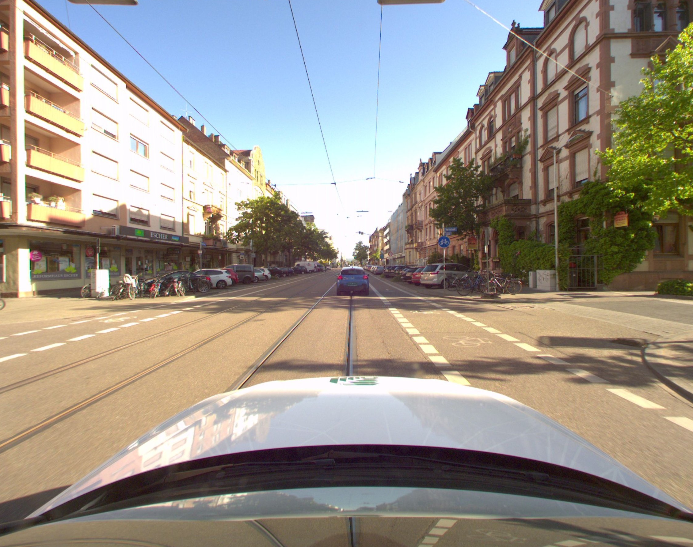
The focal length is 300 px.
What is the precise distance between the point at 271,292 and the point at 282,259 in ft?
187

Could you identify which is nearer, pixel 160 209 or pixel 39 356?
pixel 39 356

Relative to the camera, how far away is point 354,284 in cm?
1469

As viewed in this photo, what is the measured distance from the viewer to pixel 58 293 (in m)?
17.1

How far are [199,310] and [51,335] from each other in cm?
402

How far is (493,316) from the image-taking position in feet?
28.3

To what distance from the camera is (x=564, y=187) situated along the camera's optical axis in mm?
17412

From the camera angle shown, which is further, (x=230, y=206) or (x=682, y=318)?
(x=230, y=206)

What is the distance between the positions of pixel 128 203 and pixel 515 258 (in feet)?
92.8

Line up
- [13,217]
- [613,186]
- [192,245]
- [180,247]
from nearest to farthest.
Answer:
[613,186] < [13,217] < [180,247] < [192,245]

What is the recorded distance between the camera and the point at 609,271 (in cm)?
1435

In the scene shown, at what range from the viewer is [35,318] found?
1022cm

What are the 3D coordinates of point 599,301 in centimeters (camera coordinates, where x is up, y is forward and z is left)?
(-104, 1120, -958)

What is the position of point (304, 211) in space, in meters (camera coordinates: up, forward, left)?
(8.35, 40.37, 5.78)

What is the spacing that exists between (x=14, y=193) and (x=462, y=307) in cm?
2460

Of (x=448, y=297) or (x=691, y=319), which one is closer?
(x=691, y=319)

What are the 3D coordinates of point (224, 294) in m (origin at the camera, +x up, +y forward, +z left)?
(-1.21, 17.91, 7.28)

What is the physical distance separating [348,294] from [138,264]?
1903cm

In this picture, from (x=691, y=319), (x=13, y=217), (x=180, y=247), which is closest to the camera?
(x=691, y=319)

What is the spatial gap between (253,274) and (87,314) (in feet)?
54.6

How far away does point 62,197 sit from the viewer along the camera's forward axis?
18.7 m

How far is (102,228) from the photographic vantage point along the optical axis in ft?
66.0

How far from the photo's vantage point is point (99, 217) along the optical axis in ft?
65.8
